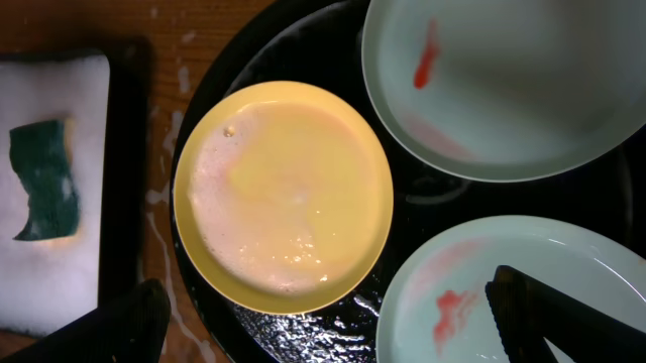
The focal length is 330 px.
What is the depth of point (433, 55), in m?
0.23
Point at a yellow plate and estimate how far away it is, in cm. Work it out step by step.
Location: (293, 92)
Edges: (260, 83), (305, 311)
Apparent size = sqrt((305 - 260)**2 + (311 - 83)**2) = 232 px
Physical size ~ 18.5 cm
Distance = focal length * physical size / apparent size = 330 * 18.5 / 232 = 26.3 cm
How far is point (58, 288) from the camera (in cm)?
30.3
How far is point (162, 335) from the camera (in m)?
0.09
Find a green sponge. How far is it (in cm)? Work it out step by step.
Location: (36, 151)
Edges: (40, 122), (47, 238)
Apparent size = sqrt((47 - 40)**2 + (238 - 122)**2) = 116 px
Physical size ~ 11.2 cm
Distance = focal length * physical size / apparent size = 330 * 11.2 / 116 = 31.9 cm
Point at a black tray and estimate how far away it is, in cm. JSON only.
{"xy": [588, 197], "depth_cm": 21.7}
